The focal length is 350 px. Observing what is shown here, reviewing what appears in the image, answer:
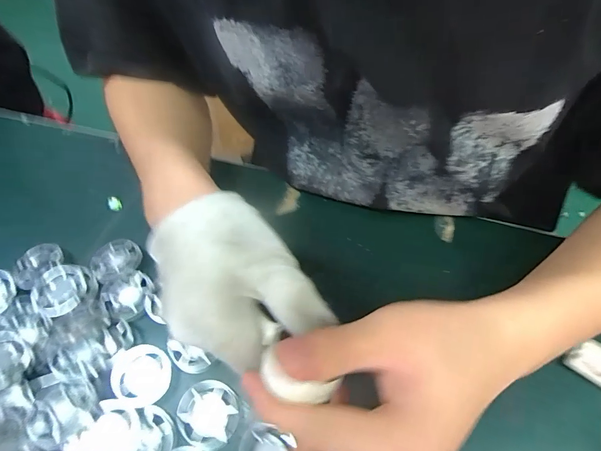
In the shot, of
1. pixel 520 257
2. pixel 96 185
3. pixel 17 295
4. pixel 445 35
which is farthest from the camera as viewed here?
pixel 96 185

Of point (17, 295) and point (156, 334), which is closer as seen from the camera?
point (156, 334)

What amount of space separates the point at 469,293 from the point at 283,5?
0.25 meters

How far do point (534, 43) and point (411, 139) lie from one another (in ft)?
0.35

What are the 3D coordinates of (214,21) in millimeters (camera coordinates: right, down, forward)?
(-53, -129, 230)

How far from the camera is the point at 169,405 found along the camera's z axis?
0.840 ft

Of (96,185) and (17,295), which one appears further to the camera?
(96,185)

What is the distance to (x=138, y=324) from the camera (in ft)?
0.97

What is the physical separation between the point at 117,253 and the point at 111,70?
0.521ft

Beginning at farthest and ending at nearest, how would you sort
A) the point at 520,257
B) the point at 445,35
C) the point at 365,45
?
the point at 520,257, the point at 365,45, the point at 445,35

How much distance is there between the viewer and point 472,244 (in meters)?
0.30

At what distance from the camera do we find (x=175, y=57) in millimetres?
291

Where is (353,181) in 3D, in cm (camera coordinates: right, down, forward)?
(4.8, -3.9, 31.4)

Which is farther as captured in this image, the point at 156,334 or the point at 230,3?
the point at 156,334

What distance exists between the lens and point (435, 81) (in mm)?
197

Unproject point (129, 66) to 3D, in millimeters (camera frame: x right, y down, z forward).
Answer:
(-141, -133, 309)

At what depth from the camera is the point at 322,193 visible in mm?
330

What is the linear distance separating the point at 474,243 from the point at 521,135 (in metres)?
0.11

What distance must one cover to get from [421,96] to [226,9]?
0.422 ft

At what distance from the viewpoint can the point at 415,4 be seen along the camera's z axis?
0.562 feet

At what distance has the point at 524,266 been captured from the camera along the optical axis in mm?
284

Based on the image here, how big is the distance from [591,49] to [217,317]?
23.5 centimetres

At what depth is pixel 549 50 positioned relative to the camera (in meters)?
0.17
